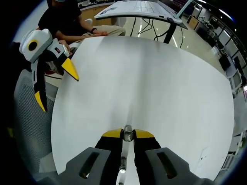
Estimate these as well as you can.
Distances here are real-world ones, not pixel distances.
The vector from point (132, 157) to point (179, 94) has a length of 22.5cm.
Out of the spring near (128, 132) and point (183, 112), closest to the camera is the spring near (128, 132).
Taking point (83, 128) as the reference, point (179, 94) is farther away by 3.3cm.
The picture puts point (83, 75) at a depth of 23.1cm.
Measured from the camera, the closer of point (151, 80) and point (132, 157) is point (132, 157).
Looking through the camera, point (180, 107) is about 20.5cm away.
